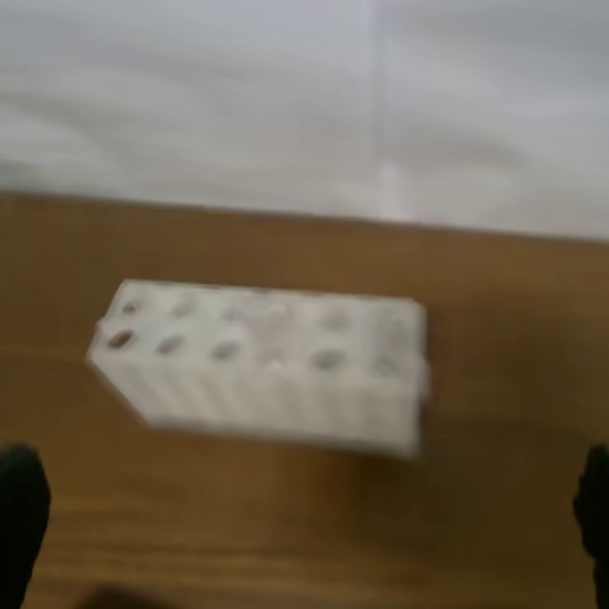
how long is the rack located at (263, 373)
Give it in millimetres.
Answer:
around 186 millimetres
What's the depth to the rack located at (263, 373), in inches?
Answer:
around 11.5 inches
